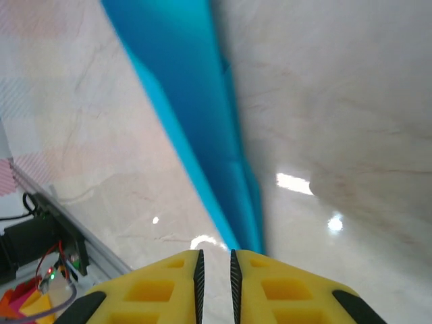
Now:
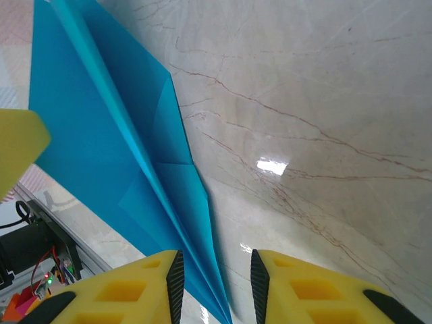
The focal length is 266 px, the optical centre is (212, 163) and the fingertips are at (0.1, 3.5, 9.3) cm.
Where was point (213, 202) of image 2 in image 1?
[263, 196]
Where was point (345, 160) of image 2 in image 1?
out of view
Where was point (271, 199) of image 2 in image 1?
[332, 194]
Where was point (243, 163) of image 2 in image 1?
[304, 156]
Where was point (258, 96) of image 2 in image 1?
[334, 88]
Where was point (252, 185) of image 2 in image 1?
[311, 179]
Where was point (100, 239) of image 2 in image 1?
[117, 234]
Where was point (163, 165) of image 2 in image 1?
[208, 160]
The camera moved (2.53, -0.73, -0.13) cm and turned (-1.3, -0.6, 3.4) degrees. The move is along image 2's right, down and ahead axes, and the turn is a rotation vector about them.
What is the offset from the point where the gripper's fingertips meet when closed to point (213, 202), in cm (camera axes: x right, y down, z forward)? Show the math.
In image 1: (263, 196)
Lens distortion: small
Without the rotation = (263, 196) rotated by (1.3, 0.6, -3.4) degrees = (267, 187)
Disparity in x = 267 - 213 = 54 px
Pixels from centre = 267 - 212 = 55 px
Depth = (focal length · move right - pixels from centre · move ahead) / disparity = (266 · 2.53 - 55 · (-0.13)) / 54 = (672.98 - (-7.15)) / 54 = 680.13 / 54 = 12.6 cm
Right of the camera = (x - centre x) · depth / focal length = (213 - 212) · 12.6 / 266 = 0.0 cm
Down from the camera = (y - centre y) · depth / focal length = (202 - 163) · 12.6 / 266 = 1.8 cm
From the fingertips = (right, down, depth) - fingertips = (0.0, 1.8, 12.6) - (0.1, 3.5, 9.3) = (-0.1, -1.7, 3.3) cm
Would closing now pinch that exact spot? no
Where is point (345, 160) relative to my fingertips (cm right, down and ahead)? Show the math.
In image 1: out of view, so can't triangulate
Estimated depth ≈ 7.8 cm
Right of the camera = (x - centre x) · depth / focal length = (345 - 212) · 7.8 / 266 = 3.9 cm
Down from the camera = (y - centre y) · depth / focal length = (160 - 163) · 7.8 / 266 = -0.1 cm
From the fingertips = (right, down, depth) - fingertips = (3.9, -0.1, 7.8) - (0.1, 3.5, 9.3) = (3.8, -3.6, -1.5) cm
Would closing now pinch that exact spot? no
